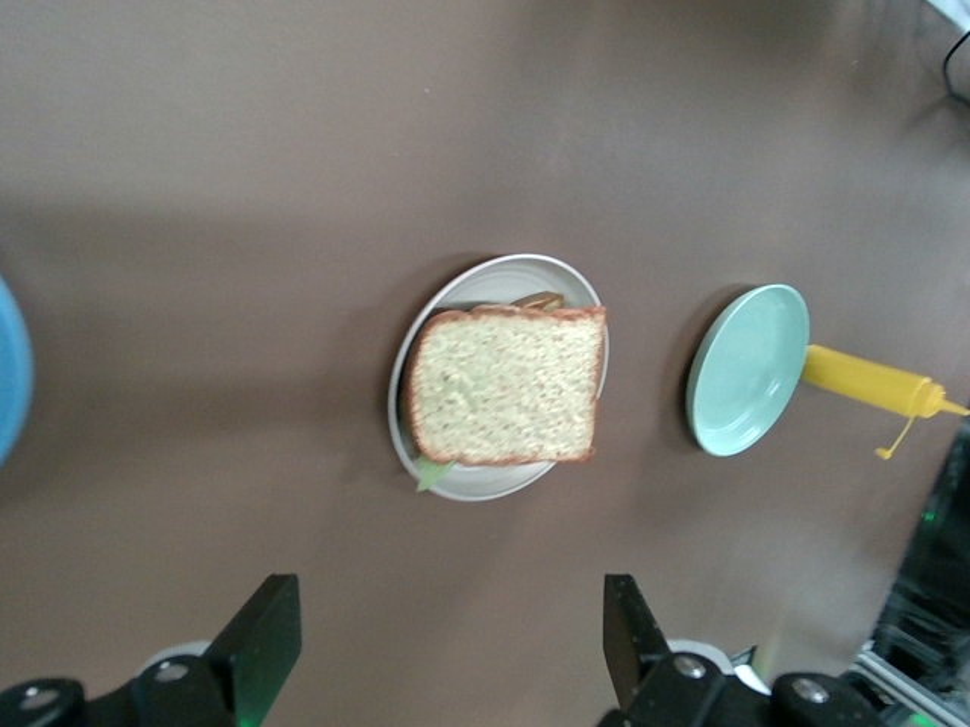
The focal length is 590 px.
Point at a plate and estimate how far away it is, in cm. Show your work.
Location: (749, 362)
Endpoints: (709, 452), (785, 285)
Size in pixels = √((785 − 709)² + (452 − 285)²) = 183 px
Physical size ≈ 19.6 cm
Distance = focal length × physical size ÷ size in pixels = 590 × 19.6 ÷ 183 = 63.2 cm
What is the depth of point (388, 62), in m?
0.347
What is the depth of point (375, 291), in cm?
39.2
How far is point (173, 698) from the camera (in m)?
0.099
